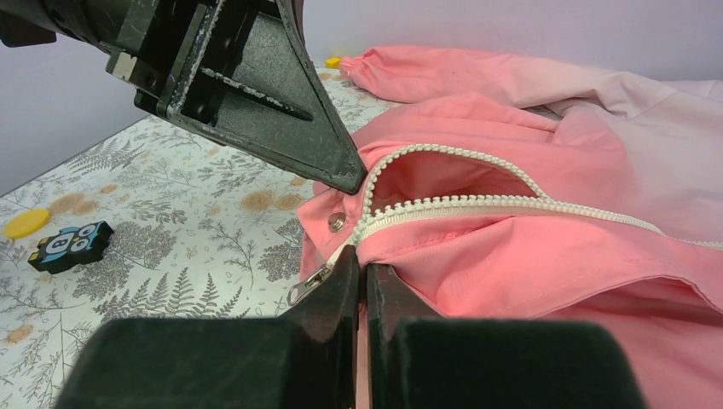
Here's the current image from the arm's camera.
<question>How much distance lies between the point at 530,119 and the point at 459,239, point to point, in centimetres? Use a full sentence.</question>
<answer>Going straight from the point at 530,119 to the point at 459,239 covers 32.7 cm.</answer>
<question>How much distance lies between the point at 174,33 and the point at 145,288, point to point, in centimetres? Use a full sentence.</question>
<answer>Going straight from the point at 174,33 to the point at 145,288 covers 29.1 cm.</answer>
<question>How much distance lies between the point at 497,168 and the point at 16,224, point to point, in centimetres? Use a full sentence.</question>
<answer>Going straight from the point at 497,168 to the point at 16,224 covers 58.4 cm.</answer>
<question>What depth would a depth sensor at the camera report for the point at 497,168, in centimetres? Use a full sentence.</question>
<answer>The point at 497,168 has a depth from the camera of 16.0 cm.</answer>
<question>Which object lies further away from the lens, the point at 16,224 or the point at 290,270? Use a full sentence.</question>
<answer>Between the point at 16,224 and the point at 290,270, the object deeper in the scene is the point at 16,224.</answer>
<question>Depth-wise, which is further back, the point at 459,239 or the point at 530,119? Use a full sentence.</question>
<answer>Of the pair the point at 459,239 and the point at 530,119, the one farther out is the point at 530,119.</answer>
